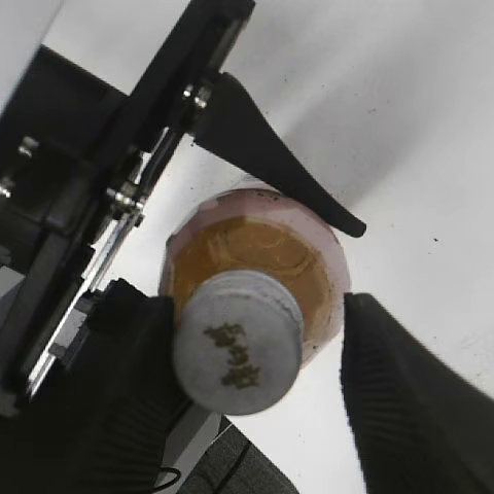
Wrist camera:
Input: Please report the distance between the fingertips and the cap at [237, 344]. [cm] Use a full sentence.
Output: The gap from the gripper tips to the cap at [237, 344] is around 1.4 cm.
